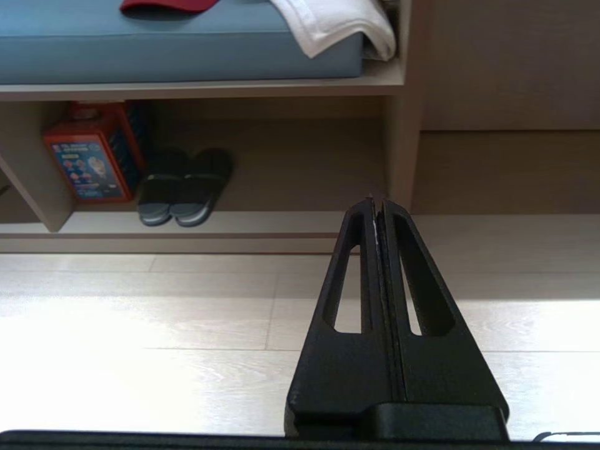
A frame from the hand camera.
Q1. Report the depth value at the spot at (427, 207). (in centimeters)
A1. It's 105.9 centimeters away.

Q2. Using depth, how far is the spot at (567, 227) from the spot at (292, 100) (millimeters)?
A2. Approximately 841 millimeters.

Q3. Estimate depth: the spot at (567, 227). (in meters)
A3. Estimated at 0.955 meters.

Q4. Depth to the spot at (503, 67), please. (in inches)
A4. Estimated at 44.3 inches.

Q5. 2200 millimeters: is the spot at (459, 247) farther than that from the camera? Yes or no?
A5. no

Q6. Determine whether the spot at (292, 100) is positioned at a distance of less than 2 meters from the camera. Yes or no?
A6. yes

